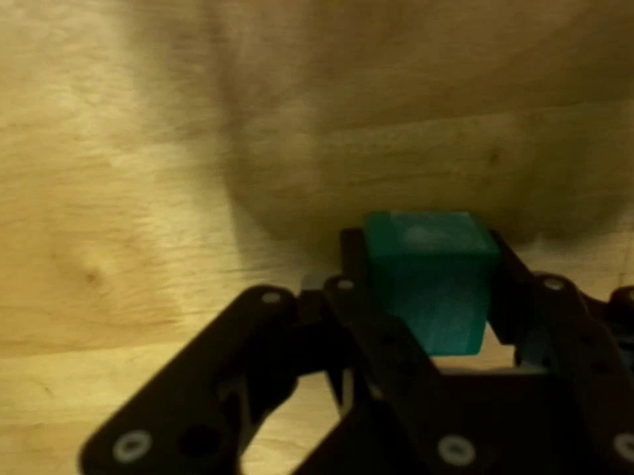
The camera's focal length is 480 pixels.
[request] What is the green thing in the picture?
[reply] It is a green block shaped like a cube.
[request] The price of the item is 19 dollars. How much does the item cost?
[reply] The item costs 19 dollars.
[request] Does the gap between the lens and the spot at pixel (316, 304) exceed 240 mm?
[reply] No.
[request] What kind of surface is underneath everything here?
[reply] It is a light brown wooden surface with visible grain.
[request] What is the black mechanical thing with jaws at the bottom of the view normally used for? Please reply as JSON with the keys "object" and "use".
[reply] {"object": "gripper", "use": "grasping and holding objects"}
